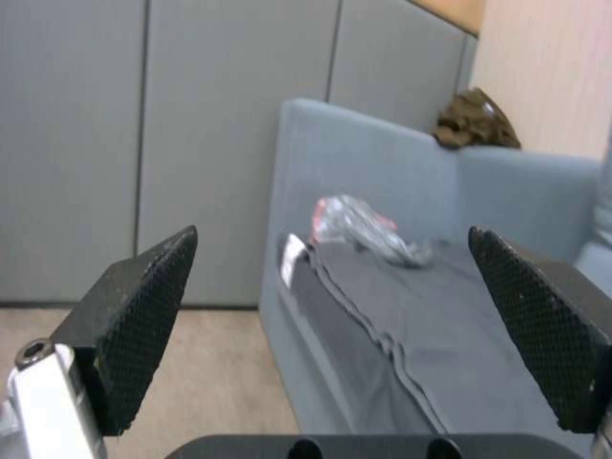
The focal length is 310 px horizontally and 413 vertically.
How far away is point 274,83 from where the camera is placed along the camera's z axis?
105.2 centimetres

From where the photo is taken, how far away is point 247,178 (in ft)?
3.575

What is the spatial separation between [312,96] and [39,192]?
0.859m

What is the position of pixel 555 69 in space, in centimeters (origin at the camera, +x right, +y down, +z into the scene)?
(84.7, -41.0, 104.4)

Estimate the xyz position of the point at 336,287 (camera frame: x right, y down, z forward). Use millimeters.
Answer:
(59, 84, 606)

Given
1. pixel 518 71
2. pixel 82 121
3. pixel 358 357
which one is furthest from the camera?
pixel 518 71

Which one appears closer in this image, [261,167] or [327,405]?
[327,405]

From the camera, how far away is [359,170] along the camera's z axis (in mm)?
1034

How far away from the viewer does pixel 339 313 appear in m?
0.571

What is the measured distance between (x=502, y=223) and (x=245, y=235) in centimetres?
87.4

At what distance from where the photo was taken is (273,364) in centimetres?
93.5

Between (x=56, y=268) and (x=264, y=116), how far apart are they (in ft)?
2.397

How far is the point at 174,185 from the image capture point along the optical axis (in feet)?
3.299

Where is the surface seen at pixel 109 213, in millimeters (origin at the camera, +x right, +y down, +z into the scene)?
(-607, -37, 952)

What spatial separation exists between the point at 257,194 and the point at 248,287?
0.888 feet

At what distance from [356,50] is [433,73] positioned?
1.233ft

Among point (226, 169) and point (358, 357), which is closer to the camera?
point (358, 357)

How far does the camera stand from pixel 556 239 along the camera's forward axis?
89.4cm

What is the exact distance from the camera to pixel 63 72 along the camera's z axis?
0.833 meters

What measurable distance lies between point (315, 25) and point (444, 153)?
0.579 metres

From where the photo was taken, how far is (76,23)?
82.1 centimetres

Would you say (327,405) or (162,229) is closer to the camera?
(327,405)

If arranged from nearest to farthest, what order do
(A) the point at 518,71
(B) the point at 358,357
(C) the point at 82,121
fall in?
1. (B) the point at 358,357
2. (C) the point at 82,121
3. (A) the point at 518,71
